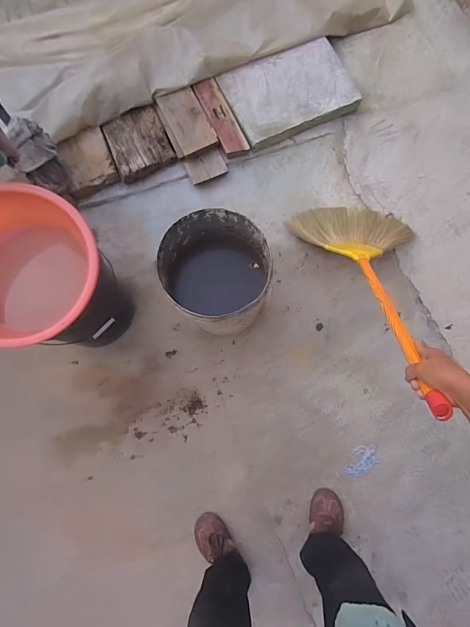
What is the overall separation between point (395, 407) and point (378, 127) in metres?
1.03

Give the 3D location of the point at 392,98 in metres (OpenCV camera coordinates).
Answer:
(0.605, -0.826, 1.348)

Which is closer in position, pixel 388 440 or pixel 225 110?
pixel 388 440

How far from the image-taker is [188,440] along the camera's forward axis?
1085 millimetres

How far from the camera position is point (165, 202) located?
123.8 centimetres

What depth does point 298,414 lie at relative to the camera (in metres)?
1.10

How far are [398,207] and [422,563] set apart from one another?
1119 mm

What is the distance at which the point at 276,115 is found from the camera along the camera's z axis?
1.25m

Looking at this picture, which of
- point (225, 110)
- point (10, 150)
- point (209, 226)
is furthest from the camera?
point (225, 110)

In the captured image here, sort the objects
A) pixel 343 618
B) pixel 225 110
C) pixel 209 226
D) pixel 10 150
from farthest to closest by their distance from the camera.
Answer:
pixel 225 110 > pixel 209 226 > pixel 10 150 > pixel 343 618

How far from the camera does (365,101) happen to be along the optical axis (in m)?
1.32

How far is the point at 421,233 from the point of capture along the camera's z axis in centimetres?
122.1

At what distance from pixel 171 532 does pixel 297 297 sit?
827 mm

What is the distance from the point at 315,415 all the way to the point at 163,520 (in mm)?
561

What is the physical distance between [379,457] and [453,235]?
2.617ft

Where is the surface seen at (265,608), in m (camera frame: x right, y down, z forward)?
(0.085, 0.812, 0.966)

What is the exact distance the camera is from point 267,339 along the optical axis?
1.14 metres

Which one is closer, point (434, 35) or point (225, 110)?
point (225, 110)

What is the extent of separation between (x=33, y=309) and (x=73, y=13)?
116.9cm

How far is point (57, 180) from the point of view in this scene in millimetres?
1098

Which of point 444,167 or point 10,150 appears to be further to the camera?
point 444,167

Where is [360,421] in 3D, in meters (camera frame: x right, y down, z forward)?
(0.391, 0.338, 1.096)

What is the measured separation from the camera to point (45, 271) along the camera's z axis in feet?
3.02
